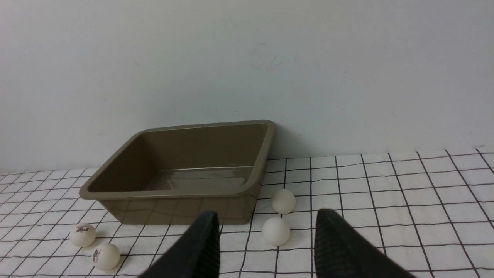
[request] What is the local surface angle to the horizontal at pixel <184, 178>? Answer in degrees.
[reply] 1
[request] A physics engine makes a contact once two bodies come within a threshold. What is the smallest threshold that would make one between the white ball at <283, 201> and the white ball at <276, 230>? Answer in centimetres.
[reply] 4.5
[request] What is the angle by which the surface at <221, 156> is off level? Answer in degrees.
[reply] 88
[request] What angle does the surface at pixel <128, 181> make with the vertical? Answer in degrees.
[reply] 8
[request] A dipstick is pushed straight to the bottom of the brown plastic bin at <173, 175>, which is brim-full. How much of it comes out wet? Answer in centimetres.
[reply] 8.7
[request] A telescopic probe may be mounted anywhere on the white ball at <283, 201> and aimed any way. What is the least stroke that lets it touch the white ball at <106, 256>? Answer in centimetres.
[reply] 24.1
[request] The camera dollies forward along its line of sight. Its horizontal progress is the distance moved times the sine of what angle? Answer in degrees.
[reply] 62
